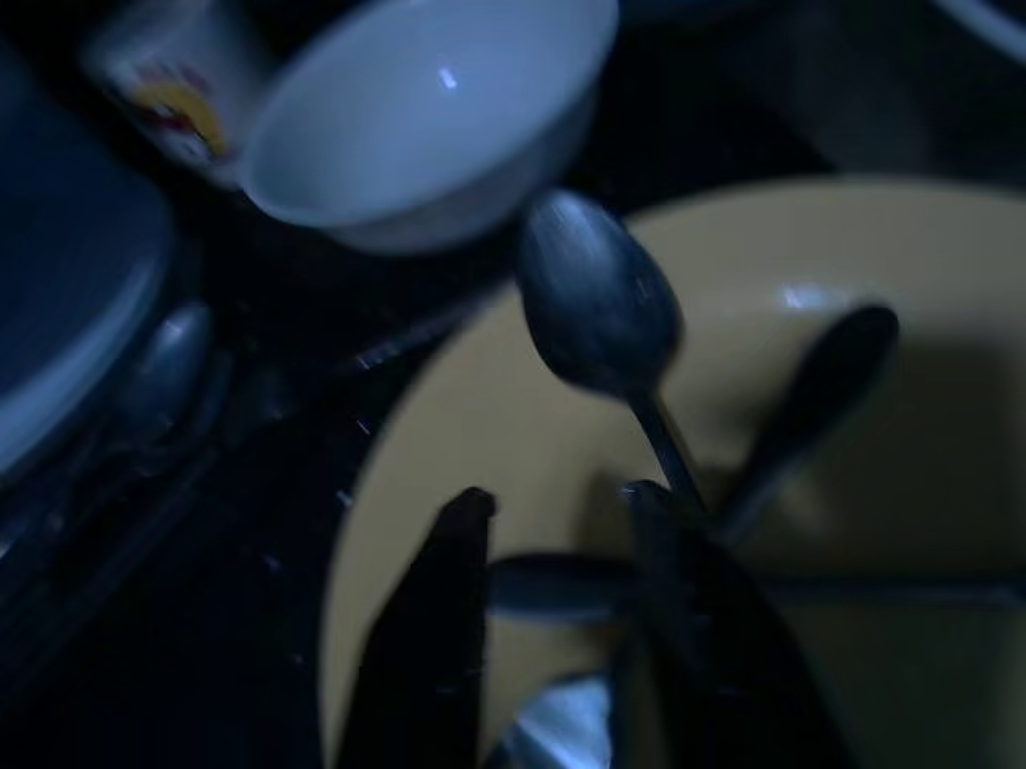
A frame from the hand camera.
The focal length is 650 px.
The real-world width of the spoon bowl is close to 4.7 centimetres.
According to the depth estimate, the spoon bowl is 14.7 centimetres from the camera.
